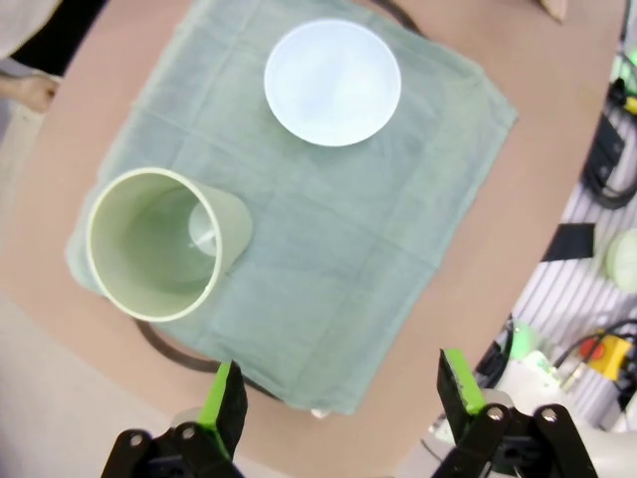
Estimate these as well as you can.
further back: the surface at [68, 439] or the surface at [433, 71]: surface at [68, 439]
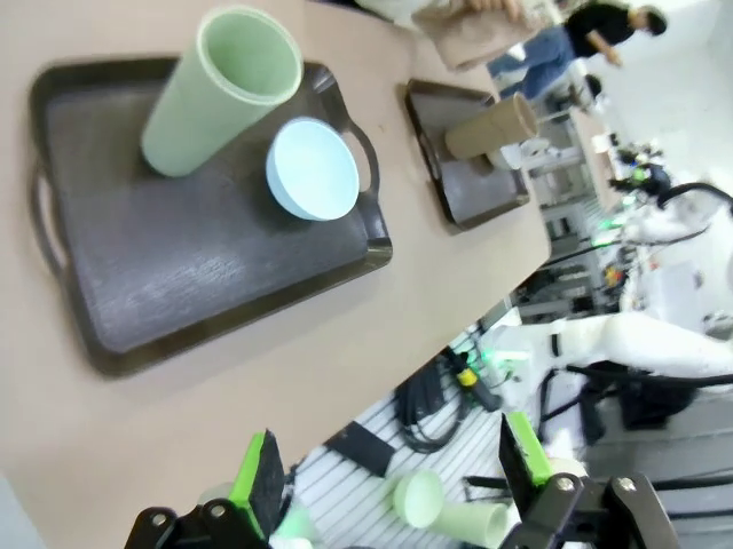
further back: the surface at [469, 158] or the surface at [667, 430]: surface at [667, 430]
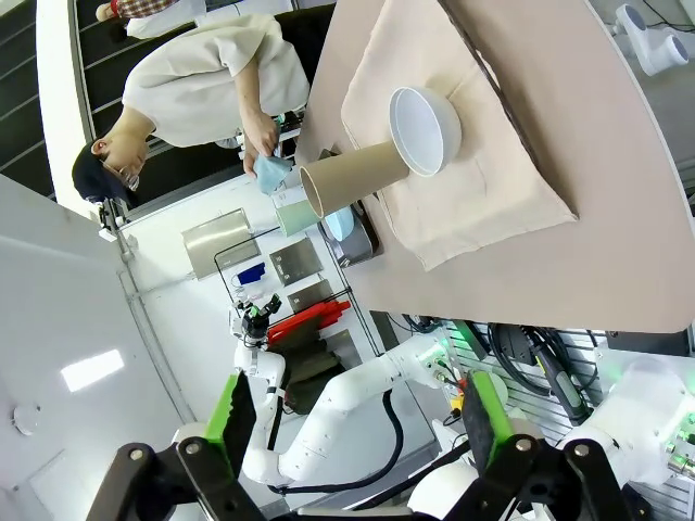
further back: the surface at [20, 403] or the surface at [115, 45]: surface at [115, 45]
